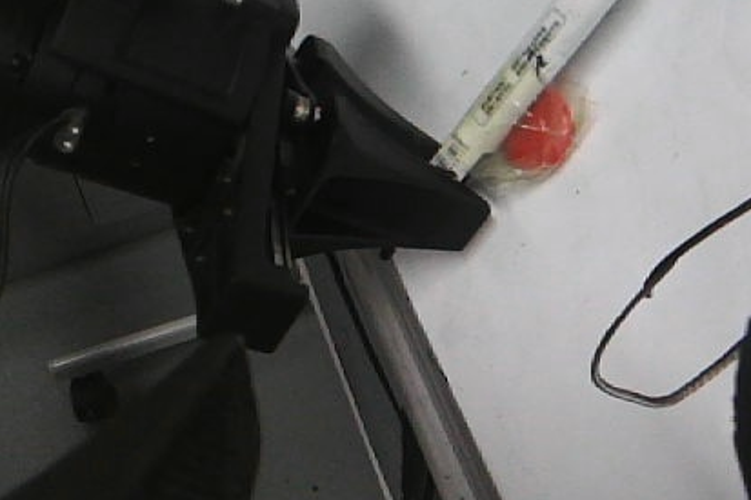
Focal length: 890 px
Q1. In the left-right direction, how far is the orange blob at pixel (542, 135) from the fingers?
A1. 0.6 inches to the right

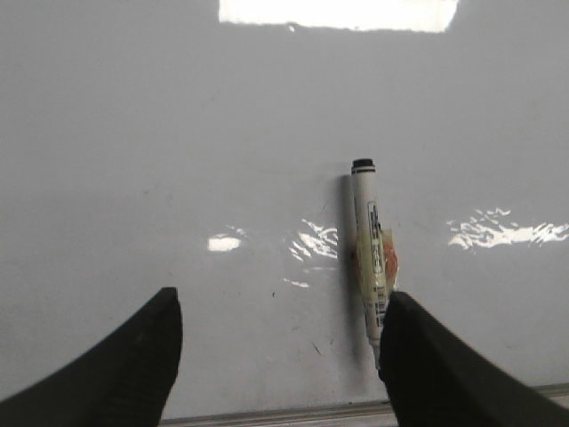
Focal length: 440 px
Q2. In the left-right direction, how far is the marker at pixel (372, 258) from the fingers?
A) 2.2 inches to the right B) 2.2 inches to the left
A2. A

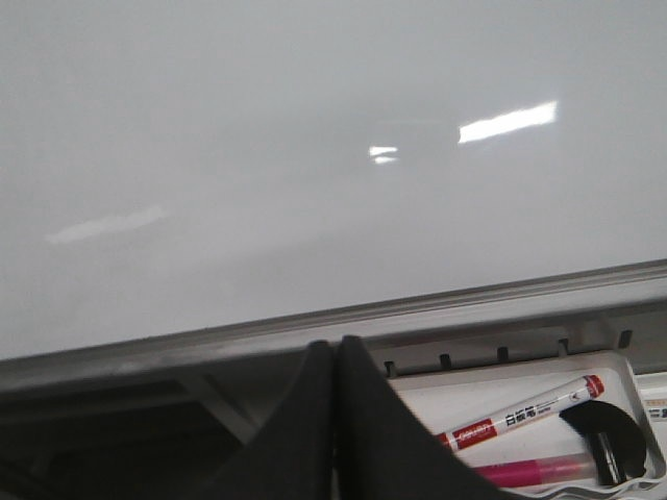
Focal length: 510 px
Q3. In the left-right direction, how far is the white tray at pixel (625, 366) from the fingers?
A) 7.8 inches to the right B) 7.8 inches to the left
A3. A

